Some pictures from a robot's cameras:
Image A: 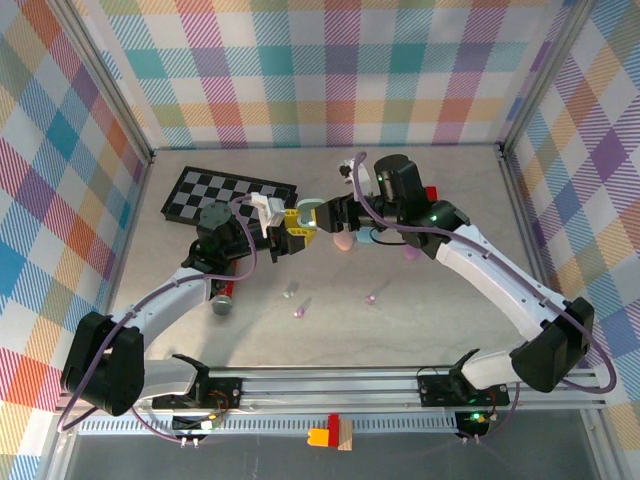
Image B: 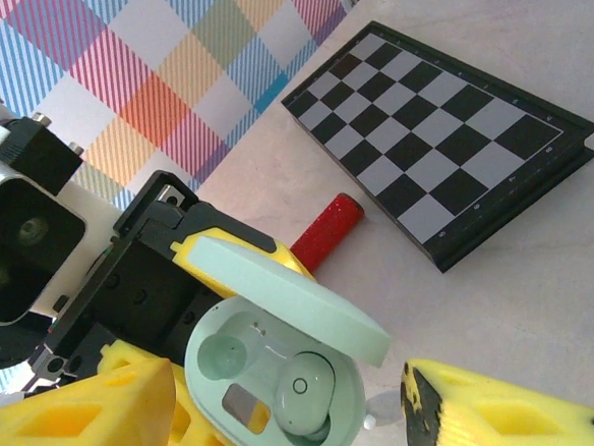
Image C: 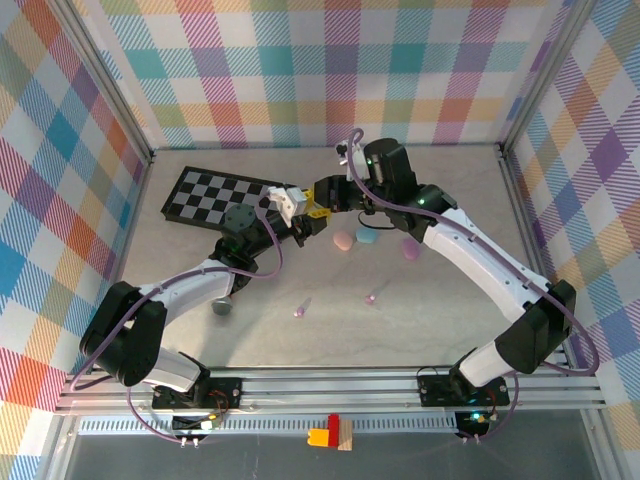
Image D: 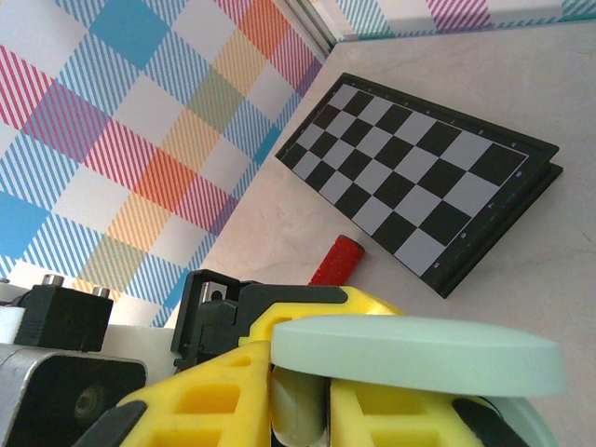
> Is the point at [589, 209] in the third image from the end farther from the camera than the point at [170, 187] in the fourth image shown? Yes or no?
no
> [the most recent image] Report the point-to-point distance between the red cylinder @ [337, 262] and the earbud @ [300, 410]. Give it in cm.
38 cm
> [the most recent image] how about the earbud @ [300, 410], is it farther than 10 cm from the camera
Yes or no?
no
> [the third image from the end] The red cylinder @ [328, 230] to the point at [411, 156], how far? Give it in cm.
12 cm
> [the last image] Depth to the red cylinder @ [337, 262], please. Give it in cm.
46 cm
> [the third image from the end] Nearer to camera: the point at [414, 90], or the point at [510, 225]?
the point at [510, 225]
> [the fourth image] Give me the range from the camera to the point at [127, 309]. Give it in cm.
69 cm
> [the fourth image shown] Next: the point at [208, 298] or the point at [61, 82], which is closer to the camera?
the point at [208, 298]
